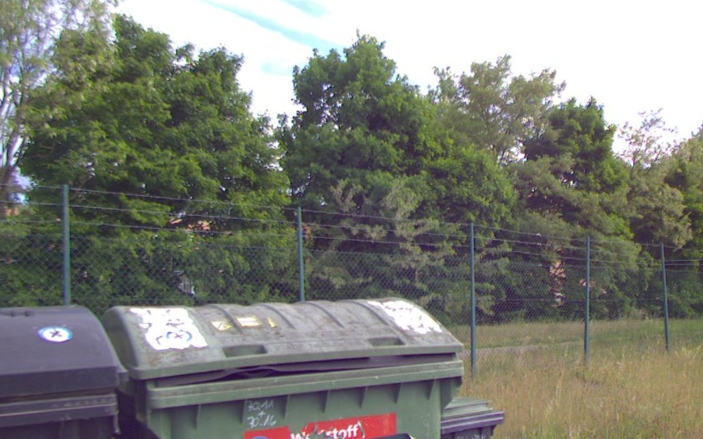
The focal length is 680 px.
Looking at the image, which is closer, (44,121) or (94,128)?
(94,128)

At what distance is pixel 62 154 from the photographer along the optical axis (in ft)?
67.0

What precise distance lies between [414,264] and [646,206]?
710 inches

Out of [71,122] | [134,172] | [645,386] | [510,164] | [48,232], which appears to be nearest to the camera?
[645,386]

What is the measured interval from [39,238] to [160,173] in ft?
13.1

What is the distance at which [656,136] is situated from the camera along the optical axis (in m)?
34.6

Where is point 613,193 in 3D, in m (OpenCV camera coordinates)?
(11.58, -1.13, 29.43)

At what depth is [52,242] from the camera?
2193cm

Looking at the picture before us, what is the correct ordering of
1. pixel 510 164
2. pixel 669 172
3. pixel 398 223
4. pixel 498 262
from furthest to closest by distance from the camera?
pixel 669 172 → pixel 510 164 → pixel 498 262 → pixel 398 223

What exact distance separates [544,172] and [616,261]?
503 cm

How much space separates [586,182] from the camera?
30429 mm

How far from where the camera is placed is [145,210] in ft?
61.4

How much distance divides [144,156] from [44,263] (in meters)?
4.04

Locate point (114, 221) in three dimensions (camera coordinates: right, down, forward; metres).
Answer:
(-6.30, 0.10, 18.95)

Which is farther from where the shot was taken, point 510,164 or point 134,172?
point 510,164

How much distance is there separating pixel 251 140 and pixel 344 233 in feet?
16.1

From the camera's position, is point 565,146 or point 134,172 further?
point 565,146

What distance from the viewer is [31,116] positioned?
19220 millimetres

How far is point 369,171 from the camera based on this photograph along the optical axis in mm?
25487

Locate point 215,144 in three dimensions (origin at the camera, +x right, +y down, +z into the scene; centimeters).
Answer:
(-409, -217, 2154)

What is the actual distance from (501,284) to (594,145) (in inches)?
353

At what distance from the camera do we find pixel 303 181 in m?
24.6

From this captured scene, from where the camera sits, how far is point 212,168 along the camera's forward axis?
2069cm
